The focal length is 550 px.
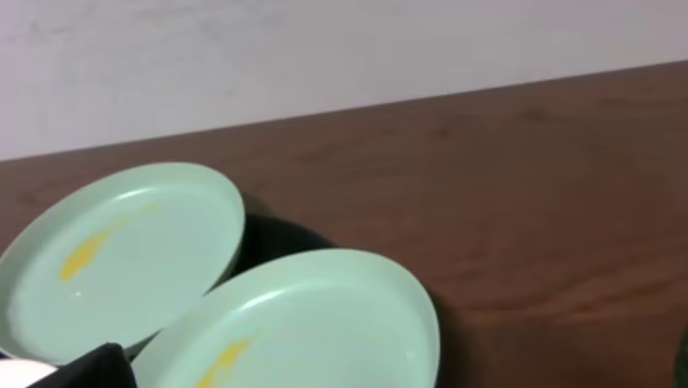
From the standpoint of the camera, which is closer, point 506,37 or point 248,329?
point 248,329

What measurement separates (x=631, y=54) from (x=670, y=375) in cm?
38.5

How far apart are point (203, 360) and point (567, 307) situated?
0.214m

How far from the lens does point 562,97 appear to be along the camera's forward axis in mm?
530

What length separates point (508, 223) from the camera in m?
0.386

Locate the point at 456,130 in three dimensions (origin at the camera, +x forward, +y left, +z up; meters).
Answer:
(0.521, -0.109, 0.061)

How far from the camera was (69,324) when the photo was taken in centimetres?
38.1

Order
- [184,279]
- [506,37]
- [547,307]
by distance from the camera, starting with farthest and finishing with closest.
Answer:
[506,37]
[184,279]
[547,307]

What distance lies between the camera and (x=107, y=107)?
0.642 meters

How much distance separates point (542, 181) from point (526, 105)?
0.461 ft

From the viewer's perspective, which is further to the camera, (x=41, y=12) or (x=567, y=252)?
(x=41, y=12)

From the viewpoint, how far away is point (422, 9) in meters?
0.536

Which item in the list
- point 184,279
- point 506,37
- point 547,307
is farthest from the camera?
point 506,37

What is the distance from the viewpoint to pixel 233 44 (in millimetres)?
581

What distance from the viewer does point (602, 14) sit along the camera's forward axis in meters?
0.518

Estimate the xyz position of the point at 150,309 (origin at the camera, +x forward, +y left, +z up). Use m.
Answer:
(0.377, 0.128, -0.077)

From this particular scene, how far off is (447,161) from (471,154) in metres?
0.023

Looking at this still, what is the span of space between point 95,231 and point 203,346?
16.9 centimetres

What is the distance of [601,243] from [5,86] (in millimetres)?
641

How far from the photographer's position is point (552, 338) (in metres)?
0.296

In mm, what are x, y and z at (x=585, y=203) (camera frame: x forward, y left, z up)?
(386, -177, -7)

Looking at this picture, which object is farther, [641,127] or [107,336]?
[641,127]

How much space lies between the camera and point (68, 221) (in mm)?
449
